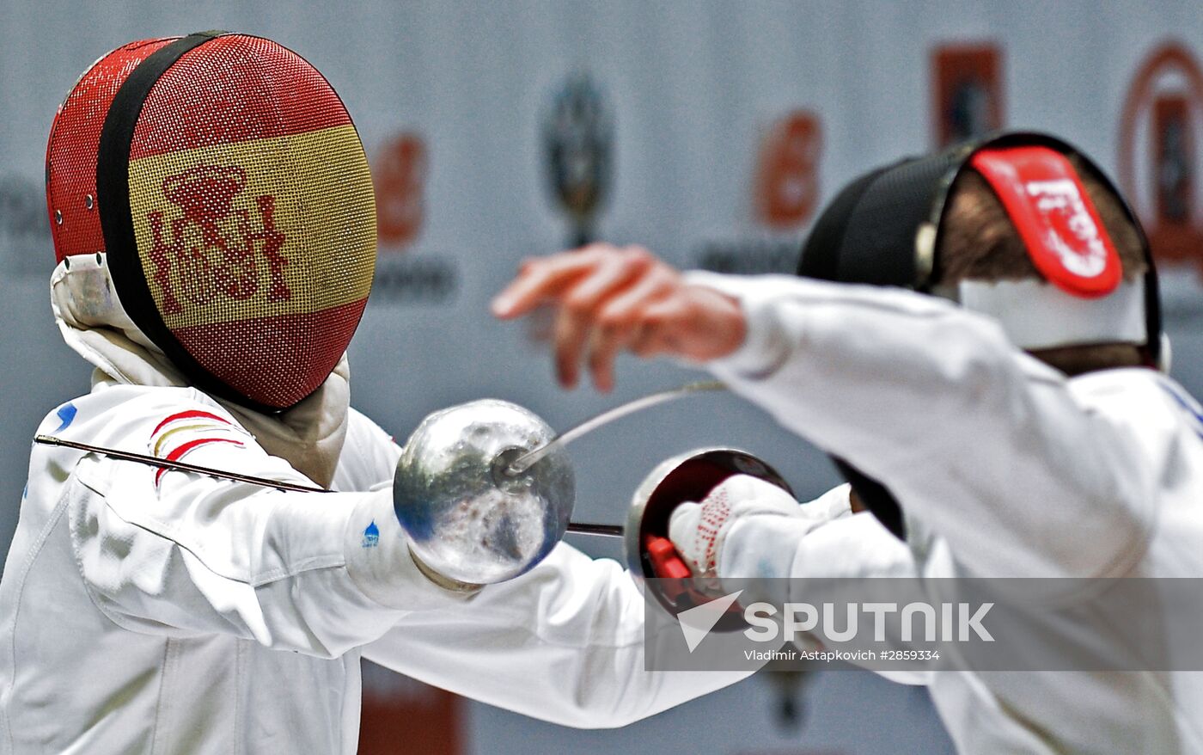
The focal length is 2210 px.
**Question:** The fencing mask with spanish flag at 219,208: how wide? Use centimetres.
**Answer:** 27 centimeters

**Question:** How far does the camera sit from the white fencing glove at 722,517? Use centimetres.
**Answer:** 157 centimeters

